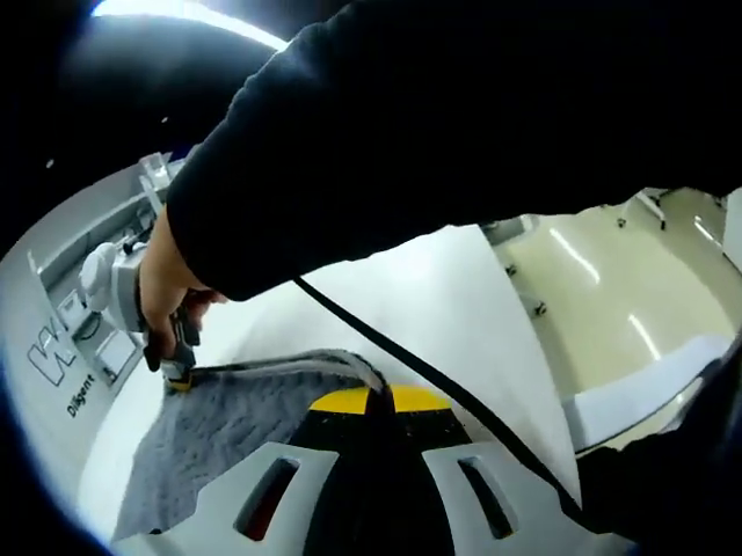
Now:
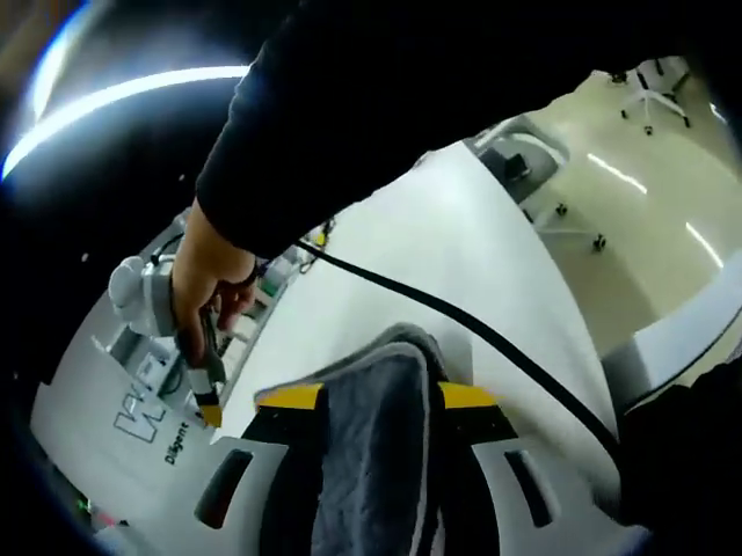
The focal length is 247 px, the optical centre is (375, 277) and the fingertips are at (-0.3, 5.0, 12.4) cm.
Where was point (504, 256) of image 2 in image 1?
[468, 297]
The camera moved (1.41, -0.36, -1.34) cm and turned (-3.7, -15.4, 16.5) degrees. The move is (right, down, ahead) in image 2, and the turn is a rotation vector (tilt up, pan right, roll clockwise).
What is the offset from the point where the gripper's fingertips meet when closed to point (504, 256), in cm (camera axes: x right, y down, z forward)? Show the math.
In image 1: (468, 297)
Lens distortion: too large to triangulate
Estimated depth ~ 15.6 cm
Right of the camera ~ 9.1 cm
Down from the camera ~ -1.4 cm
Offset = (right, down, depth) - fingertips = (9.1, -1.4, 15.6) - (-0.3, 5.0, 12.4) = (9.4, -6.4, 3.2) cm
Between the fingers? no
